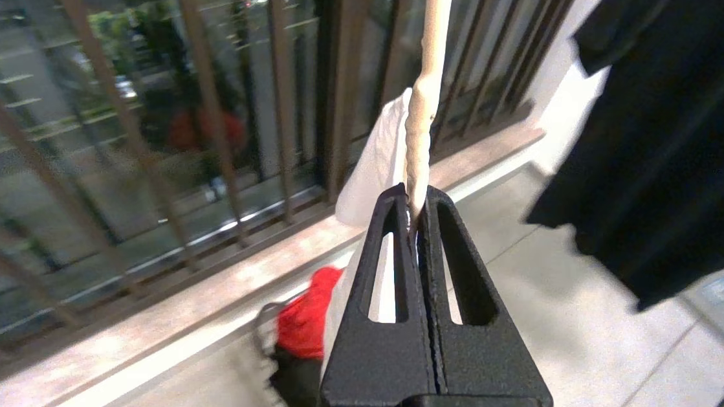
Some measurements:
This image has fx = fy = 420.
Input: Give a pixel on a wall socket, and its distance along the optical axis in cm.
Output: No wall socket in this image.
